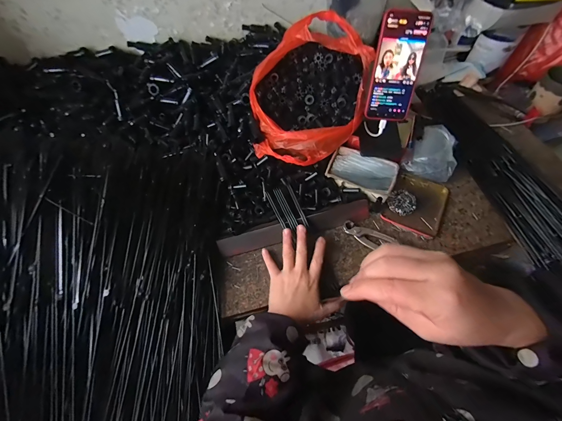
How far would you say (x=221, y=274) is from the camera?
45.8cm

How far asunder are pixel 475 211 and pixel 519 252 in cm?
9.7

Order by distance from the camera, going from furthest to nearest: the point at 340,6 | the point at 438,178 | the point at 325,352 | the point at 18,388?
the point at 325,352 → the point at 340,6 → the point at 438,178 → the point at 18,388

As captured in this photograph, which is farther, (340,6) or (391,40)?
(340,6)

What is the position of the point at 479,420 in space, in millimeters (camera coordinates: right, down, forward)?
(161, 171, 213)

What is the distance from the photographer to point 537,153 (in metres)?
0.54

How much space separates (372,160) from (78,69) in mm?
719

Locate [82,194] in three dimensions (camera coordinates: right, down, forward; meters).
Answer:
(-0.318, -0.025, 0.420)

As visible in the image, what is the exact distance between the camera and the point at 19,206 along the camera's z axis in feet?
1.30

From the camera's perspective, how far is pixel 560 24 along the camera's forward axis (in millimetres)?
625

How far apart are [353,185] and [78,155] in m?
0.49

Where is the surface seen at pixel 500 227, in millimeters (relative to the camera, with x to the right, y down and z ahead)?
(398, 30, 476)

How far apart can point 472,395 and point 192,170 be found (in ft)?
1.63

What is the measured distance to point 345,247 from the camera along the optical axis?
1.561 feet

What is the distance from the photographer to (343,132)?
0.49 metres

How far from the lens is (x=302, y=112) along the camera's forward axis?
539mm

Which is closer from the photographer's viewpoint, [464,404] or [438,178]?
[464,404]

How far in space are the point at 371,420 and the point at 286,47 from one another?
1.885 ft

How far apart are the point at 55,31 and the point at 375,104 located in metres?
0.72

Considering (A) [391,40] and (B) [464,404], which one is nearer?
(B) [464,404]

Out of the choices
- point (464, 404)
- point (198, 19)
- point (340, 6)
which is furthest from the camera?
point (198, 19)

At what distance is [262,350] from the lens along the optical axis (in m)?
0.33

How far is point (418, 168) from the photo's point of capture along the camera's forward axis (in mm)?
521
